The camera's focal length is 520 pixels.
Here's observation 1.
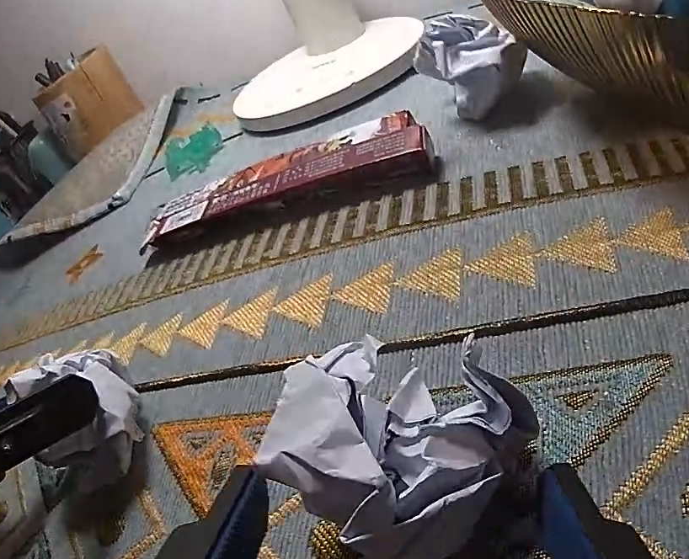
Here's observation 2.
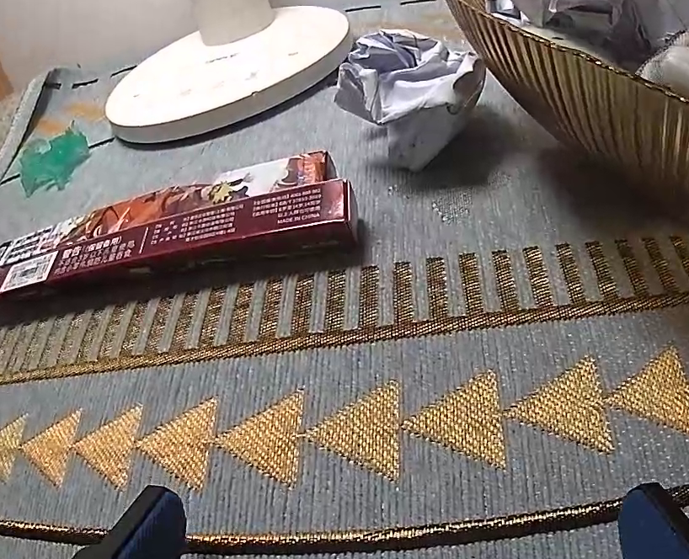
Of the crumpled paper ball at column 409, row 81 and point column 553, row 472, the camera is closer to point column 553, row 472.
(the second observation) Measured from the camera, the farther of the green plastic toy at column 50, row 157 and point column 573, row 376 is the green plastic toy at column 50, row 157.
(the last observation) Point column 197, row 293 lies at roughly 0.180 m from the camera.
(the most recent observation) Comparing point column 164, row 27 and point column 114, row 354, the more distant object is point column 164, row 27.
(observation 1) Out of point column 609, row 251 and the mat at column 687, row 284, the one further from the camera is point column 609, row 251.
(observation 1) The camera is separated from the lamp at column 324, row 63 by 0.376 m.
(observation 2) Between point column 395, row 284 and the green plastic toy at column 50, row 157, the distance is 0.234 m.
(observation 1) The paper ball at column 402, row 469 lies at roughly 0.102 m from the camera.
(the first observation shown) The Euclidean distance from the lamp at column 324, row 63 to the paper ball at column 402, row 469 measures 0.344 m.
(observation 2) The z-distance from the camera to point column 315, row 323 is 0.159 m.
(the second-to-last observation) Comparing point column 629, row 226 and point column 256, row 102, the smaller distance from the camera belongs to point column 629, row 226.
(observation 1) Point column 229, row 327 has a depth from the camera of 0.220 m.
